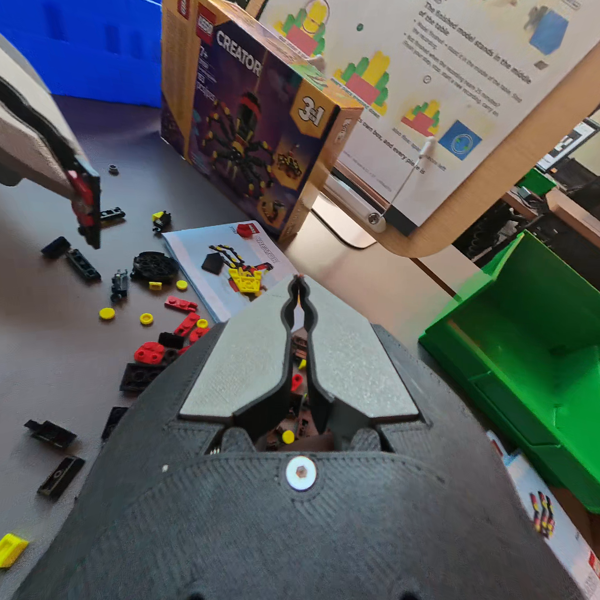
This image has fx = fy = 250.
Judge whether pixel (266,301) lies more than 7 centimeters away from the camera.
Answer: Yes
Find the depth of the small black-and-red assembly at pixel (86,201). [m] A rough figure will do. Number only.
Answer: 0.13
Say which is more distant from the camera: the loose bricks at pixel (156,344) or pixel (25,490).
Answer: loose bricks at pixel (156,344)
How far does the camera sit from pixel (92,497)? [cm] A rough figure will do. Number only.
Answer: 5
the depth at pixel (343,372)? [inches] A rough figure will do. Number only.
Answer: 3
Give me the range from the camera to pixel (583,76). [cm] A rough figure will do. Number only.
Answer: 21
